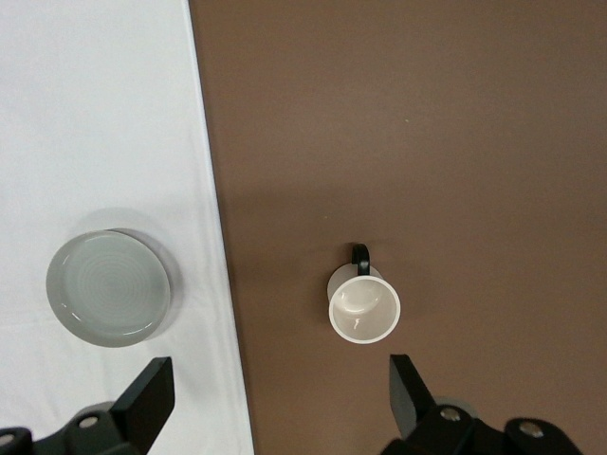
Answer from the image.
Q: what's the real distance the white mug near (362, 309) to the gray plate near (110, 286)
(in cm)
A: ~38.5 cm
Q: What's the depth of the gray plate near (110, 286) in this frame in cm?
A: The camera is 55.4 cm from the gray plate near (110, 286).
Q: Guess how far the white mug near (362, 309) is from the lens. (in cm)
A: The depth is 56.0 cm.
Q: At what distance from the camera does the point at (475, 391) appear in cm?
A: That's 59.4 cm.
